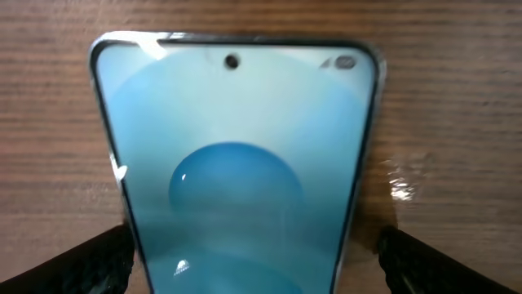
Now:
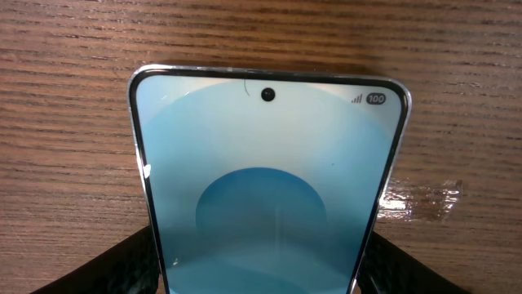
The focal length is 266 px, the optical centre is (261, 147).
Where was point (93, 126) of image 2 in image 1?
[73, 113]
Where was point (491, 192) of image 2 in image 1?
[463, 165]
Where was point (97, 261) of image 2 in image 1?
on the gripper
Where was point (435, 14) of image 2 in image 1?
out of view
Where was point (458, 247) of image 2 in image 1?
[438, 225]
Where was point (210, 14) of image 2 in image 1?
out of view
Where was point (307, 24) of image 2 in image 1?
out of view
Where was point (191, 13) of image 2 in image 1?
out of view
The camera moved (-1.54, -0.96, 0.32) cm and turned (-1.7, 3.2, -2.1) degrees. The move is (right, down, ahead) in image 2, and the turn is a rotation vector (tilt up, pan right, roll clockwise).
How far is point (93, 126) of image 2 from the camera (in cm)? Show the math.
In image 1: (73, 113)
Lens distortion: small
Without the rotation = (73, 113) rotated by (1.7, -3.2, 2.1) degrees = (50, 96)
Parallax in x = 50 − 93 = -43 px
Pixels from centre = 50 − 261 = -211 px
Depth = (focal length × move right − pixels from centre × move ahead) ÷ parallax = (266 × (-1.54) − (-211) × 0.32) ÷ (-43) = (-409.64 − (-67.52)) ÷ (-43) = -342.12 ÷ (-43) = 8.0 cm
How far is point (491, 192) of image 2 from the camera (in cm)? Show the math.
In image 1: (463, 165)
Lens distortion: small
Without the rotation = (463, 165) rotated by (1.7, -3.2, 2.1) degrees = (440, 163)
Parallax in x = 440 − 491 = -51 px
Pixels from centre = 440 − 261 = 179 px
Depth = (focal length × move right − pixels from centre × move ahead) ÷ parallax = (266 × (-1.54) − 179 × 0.32) ÷ (-51) = (-409.64 − 57.28) ÷ (-51) = -466.92 ÷ (-51) = 9.2 cm
